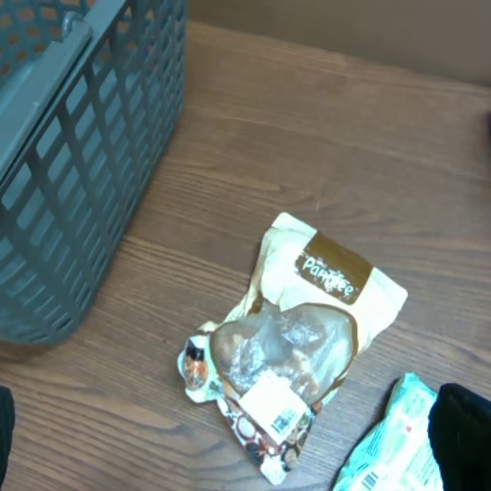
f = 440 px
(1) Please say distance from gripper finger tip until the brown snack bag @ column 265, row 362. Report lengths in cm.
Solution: 30.5
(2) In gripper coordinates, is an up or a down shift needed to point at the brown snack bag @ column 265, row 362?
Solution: down
